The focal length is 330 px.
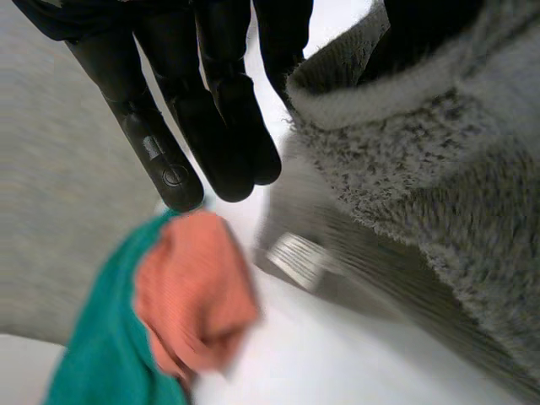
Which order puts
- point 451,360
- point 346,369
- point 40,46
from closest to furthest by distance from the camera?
point 451,360 → point 346,369 → point 40,46

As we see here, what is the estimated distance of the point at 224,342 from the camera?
255 mm

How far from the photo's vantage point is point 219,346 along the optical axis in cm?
24.9

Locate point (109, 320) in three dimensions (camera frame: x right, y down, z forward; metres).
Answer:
(-0.163, 0.116, 0.331)

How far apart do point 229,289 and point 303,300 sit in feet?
0.185

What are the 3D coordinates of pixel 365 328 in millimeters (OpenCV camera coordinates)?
(54, 71, 189)

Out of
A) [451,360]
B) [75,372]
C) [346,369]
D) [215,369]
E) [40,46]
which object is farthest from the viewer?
[40,46]

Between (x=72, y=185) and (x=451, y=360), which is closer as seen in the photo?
(x=451, y=360)

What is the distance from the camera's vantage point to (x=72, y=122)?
1.841 ft

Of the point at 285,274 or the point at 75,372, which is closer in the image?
the point at 285,274

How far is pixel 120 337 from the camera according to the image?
1.017 feet

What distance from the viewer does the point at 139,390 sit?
0.956ft

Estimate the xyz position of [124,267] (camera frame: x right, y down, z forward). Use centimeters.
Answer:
(-15.6, 6.7, 35.1)

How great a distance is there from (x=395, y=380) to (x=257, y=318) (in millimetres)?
123

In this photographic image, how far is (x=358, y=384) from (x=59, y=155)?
589 millimetres

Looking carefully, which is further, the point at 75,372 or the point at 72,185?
the point at 72,185

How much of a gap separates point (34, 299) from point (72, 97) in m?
0.359

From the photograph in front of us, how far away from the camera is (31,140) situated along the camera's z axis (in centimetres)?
53.8

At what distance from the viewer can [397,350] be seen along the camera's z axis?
16.9 centimetres

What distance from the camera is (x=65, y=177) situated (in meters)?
0.570

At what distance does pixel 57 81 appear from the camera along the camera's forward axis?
0.541 m

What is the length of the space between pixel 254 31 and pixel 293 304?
0.623 meters

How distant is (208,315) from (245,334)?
0.040 metres
